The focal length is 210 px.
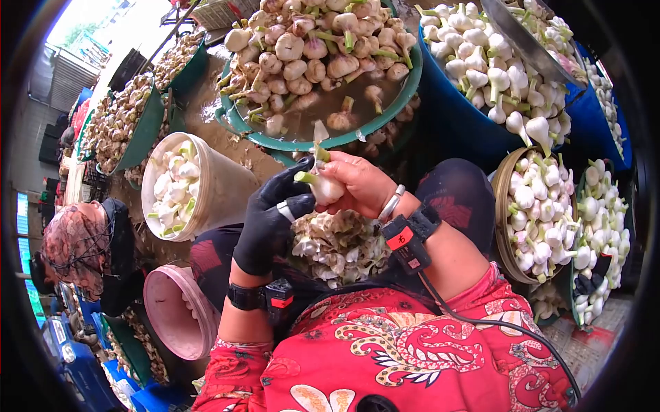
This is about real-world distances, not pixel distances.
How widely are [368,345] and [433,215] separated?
173 millimetres

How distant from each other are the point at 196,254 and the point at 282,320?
200 millimetres

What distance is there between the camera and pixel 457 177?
263 millimetres

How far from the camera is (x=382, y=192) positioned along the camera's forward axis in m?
0.256

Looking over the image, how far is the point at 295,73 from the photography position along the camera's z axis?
36.4 cm

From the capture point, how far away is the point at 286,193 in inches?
11.19

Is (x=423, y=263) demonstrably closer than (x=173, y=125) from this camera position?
Yes

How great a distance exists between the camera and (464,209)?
0.254 meters

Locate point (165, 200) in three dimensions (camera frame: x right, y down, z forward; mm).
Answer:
(-447, 6, 452)

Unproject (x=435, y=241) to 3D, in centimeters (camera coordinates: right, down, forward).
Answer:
(13.2, 5.3, 23.2)

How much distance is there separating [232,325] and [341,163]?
27.1 cm

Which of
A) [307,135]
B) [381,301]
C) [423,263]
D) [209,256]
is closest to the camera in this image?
[423,263]

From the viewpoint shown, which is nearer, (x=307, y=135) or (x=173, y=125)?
(x=307, y=135)

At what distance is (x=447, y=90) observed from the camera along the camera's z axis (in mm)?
398

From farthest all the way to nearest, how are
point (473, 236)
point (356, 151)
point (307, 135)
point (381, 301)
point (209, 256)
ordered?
point (356, 151) > point (307, 135) > point (209, 256) > point (381, 301) > point (473, 236)

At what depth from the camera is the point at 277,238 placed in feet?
0.823

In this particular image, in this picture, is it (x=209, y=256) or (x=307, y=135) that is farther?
(x=307, y=135)

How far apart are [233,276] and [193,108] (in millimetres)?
1134

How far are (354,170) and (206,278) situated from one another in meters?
0.320

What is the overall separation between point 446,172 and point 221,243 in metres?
0.399

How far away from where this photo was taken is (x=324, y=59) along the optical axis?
0.372 meters

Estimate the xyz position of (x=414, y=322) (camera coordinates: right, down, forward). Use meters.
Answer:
(0.108, 0.156, 0.215)

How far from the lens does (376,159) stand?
55.3 cm
